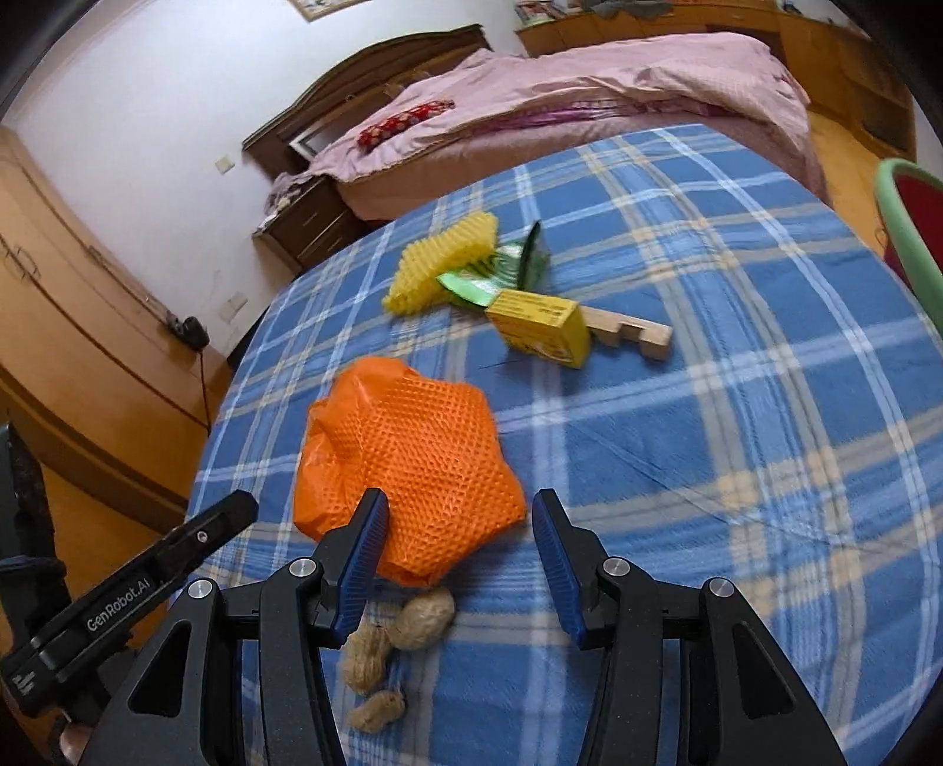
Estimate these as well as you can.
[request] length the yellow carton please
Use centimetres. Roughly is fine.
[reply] 5 cm.
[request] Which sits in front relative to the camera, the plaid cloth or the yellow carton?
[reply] The plaid cloth.
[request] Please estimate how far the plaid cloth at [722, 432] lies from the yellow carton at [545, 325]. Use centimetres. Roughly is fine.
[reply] 8 cm.
